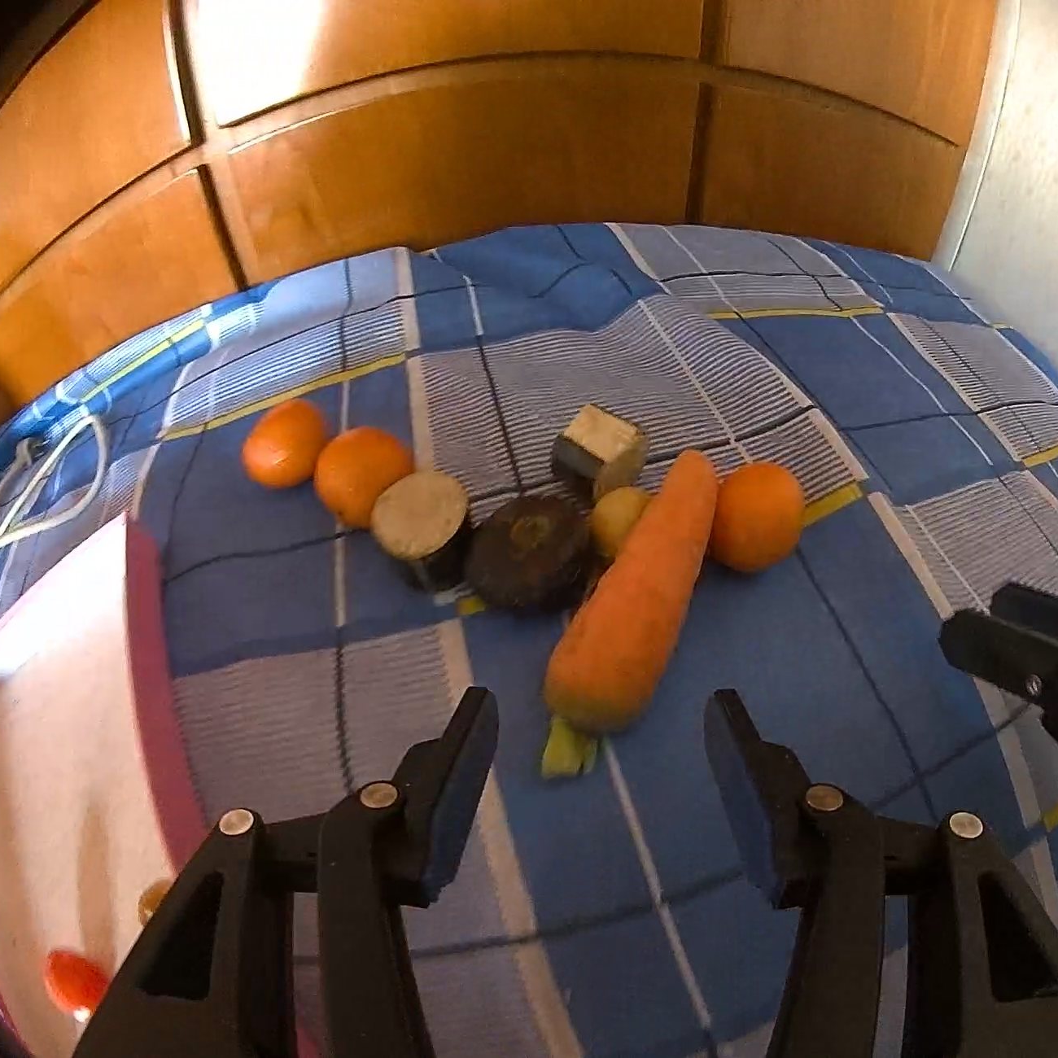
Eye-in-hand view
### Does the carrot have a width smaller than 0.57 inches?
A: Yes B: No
B

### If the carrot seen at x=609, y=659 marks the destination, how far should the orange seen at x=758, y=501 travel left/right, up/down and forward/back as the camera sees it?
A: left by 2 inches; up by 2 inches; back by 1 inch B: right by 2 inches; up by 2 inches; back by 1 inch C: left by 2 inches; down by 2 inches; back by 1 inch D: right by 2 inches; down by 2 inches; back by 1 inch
C

